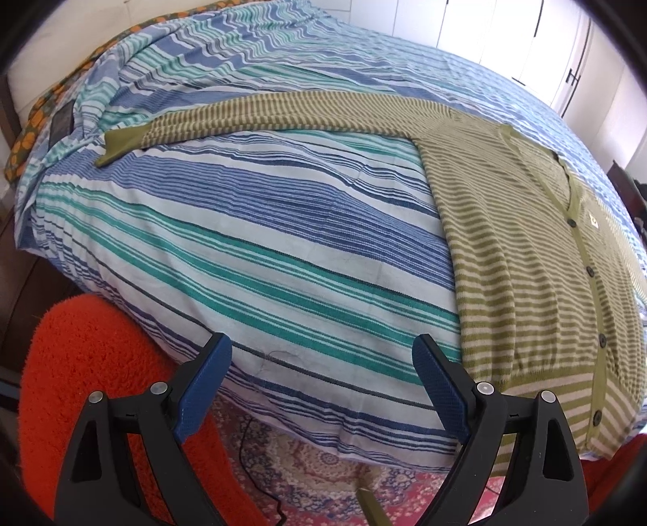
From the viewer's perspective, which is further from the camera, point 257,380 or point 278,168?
point 278,168

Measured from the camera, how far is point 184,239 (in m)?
0.154

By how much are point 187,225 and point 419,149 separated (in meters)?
0.240

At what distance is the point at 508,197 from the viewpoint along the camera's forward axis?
0.681ft

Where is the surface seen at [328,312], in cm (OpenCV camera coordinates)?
(0.4, 2.5, 13.8)

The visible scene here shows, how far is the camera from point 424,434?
0.367 ft

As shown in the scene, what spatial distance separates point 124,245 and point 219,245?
8.6 cm

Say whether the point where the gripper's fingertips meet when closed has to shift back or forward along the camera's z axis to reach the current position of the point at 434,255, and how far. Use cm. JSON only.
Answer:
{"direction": "forward", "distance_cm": 2.5}

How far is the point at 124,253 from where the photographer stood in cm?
14.6

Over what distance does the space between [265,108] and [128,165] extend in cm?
18.3

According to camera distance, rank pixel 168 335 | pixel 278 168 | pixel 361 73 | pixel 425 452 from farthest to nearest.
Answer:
pixel 361 73, pixel 278 168, pixel 168 335, pixel 425 452

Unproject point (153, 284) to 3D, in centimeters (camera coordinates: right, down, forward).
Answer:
(-11.1, 1.1, 13.9)

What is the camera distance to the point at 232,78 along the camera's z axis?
1.120 ft

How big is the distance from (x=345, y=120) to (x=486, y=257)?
0.207m

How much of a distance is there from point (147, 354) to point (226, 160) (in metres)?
0.175

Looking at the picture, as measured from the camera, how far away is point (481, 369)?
0.384 feet

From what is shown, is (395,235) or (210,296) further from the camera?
(395,235)

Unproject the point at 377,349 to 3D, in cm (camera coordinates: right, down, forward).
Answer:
(3.1, 4.5, 12.9)

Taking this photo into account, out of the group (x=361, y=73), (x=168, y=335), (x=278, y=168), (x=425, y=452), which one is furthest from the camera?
(x=361, y=73)

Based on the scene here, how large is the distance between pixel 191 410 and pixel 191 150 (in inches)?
9.64

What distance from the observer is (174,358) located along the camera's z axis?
146 millimetres

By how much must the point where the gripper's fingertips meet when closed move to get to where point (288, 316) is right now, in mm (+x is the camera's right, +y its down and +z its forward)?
(-18, -7, 6)

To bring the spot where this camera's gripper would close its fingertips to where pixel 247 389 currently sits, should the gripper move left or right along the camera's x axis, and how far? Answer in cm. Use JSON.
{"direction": "left", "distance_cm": 4.3}

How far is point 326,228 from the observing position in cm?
16.2

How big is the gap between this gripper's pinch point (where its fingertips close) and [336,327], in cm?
1.0

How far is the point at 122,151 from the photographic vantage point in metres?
0.217
